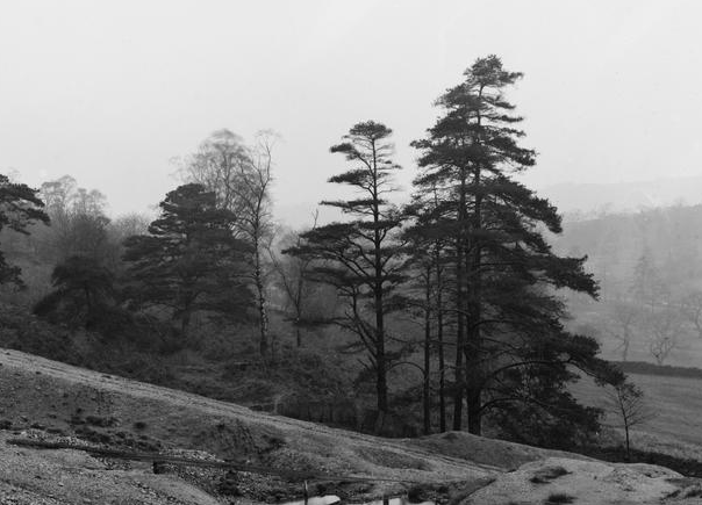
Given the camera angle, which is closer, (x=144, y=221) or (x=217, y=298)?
(x=217, y=298)

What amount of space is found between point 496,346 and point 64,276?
23207 millimetres

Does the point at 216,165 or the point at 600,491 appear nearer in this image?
the point at 600,491

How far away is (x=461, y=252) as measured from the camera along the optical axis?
28.7 m

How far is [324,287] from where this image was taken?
191ft

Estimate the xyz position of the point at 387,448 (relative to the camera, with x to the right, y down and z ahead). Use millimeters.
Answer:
(1161, 6272, 22645)

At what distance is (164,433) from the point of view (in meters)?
20.0

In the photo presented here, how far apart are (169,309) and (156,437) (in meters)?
27.8

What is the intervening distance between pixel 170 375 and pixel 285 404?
290 inches

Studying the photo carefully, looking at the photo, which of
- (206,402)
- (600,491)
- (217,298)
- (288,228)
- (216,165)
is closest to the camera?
(600,491)

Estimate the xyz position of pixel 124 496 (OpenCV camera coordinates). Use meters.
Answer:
(-4.25, 4.59, 13.08)

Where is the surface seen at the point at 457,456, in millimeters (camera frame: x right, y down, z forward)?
(3610, 6965, 24259)

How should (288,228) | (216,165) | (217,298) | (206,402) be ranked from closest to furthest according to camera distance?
(206,402) < (217,298) < (216,165) < (288,228)

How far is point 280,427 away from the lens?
21974 millimetres

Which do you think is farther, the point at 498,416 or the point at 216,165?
the point at 216,165

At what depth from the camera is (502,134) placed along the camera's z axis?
2943cm

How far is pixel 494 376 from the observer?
26958 mm

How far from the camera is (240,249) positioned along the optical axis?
39.9m

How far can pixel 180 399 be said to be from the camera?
23.4m

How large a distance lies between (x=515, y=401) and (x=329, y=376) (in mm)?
14287

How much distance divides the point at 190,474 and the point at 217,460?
172 cm

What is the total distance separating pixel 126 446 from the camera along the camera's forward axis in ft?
60.0

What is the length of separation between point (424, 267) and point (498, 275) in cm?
396
